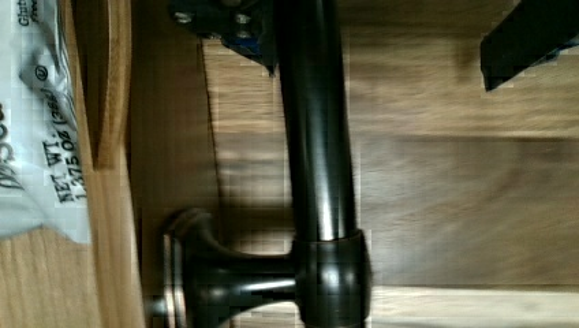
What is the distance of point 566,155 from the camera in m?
0.200

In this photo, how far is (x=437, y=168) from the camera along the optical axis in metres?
0.203

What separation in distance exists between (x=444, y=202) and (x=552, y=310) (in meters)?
0.075

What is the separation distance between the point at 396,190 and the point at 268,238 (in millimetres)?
67

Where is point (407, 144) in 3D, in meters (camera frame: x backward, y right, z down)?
(-0.203, 0.054, -0.008)

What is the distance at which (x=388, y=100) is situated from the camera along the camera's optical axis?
0.202m

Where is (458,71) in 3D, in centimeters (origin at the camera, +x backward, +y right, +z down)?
(-20.1, 7.7, -4.2)

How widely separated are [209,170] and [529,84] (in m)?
0.155

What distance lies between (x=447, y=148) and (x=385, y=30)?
63mm

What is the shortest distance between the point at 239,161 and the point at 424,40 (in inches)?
4.16

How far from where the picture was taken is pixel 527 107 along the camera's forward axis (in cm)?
20.0

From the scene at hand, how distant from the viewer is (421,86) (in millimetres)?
202

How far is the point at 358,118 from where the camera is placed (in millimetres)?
203

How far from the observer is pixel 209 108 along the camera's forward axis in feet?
0.672

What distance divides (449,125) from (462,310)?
91 millimetres

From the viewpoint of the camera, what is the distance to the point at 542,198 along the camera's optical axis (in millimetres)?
202

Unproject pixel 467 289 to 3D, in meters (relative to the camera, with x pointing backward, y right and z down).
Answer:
(-0.205, 0.084, 0.063)

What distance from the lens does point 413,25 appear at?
0.656 feet
